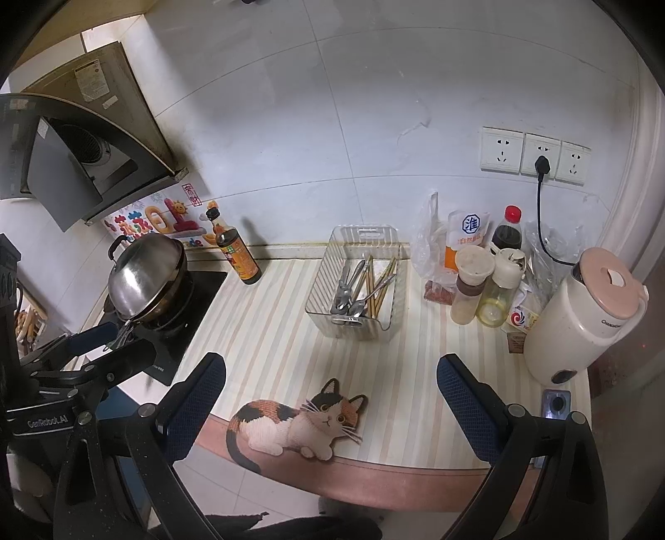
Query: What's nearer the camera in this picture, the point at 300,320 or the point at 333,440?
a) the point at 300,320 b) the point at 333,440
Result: b
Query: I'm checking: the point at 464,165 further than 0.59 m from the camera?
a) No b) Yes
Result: a
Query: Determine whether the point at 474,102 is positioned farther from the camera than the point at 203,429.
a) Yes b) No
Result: b
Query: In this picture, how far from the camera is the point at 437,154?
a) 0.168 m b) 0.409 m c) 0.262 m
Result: b
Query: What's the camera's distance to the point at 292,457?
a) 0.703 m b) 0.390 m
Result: b
